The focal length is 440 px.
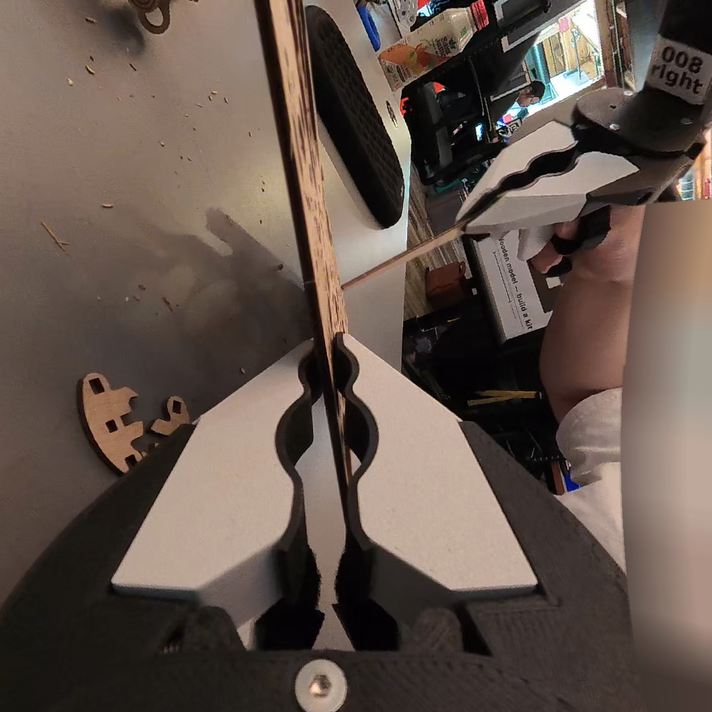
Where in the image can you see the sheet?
(291,81)

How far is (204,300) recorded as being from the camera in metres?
0.175

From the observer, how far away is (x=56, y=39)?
14.9 cm

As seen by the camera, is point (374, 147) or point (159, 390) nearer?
point (159, 390)

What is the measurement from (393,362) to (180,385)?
220mm

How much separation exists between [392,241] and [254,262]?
26.0cm

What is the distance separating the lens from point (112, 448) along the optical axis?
4.67 inches

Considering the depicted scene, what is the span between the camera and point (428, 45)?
2.585 feet

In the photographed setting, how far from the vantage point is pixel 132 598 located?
6.0cm

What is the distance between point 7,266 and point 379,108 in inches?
21.76

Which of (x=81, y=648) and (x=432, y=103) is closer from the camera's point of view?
(x=81, y=648)

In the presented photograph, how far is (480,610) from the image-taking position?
2.39 inches

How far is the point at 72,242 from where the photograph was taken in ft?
0.429

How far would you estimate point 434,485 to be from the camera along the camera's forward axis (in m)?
0.080

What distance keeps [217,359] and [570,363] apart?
360 mm

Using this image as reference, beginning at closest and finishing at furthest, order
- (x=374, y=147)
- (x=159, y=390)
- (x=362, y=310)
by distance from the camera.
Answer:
(x=159, y=390), (x=362, y=310), (x=374, y=147)

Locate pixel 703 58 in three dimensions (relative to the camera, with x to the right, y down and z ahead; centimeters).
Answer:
(18.8, -16.0, 26.0)

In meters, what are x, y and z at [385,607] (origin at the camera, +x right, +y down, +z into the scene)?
(0.005, 0.043, 0.073)

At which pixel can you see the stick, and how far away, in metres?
(402,257), 0.284 metres
